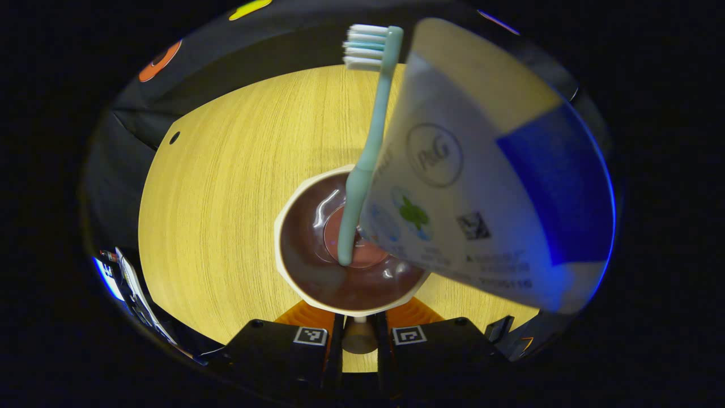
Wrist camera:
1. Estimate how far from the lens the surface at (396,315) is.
around 0.078 m
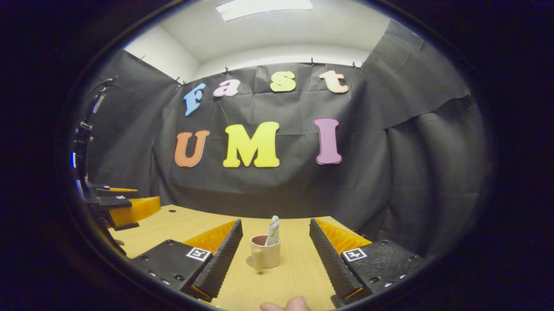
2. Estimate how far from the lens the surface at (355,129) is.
around 0.791 m
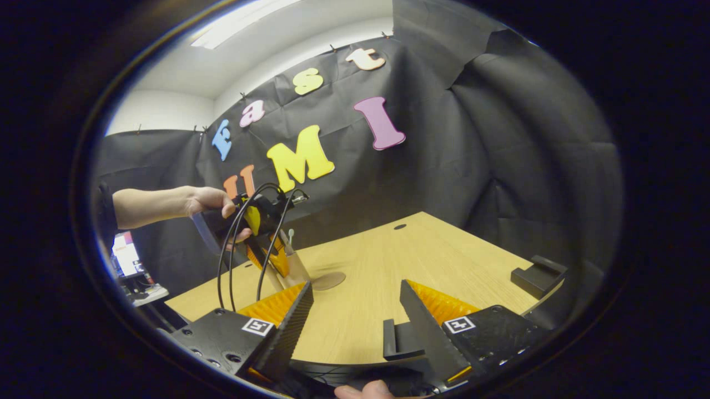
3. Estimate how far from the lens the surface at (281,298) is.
around 0.106 m
